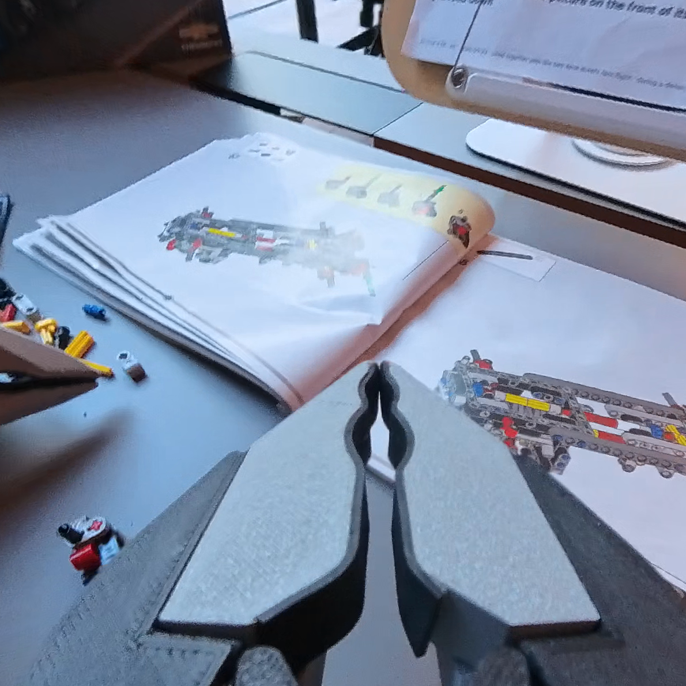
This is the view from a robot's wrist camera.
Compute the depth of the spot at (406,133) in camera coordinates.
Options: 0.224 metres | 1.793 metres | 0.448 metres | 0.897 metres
0.448 metres
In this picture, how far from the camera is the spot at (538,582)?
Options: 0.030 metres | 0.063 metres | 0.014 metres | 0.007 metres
0.063 metres
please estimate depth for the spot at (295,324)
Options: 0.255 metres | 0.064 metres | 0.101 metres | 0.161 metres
0.255 metres
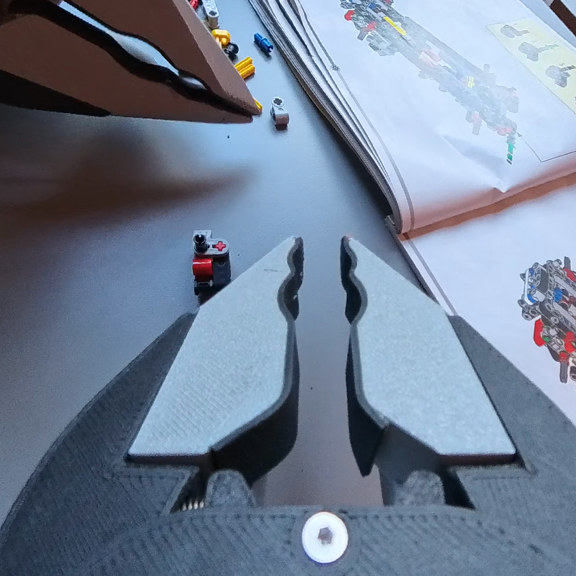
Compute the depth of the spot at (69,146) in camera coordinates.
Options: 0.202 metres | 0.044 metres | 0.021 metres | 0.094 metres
0.202 metres
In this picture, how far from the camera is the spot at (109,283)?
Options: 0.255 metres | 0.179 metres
0.179 metres
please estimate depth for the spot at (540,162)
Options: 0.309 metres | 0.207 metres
0.207 metres
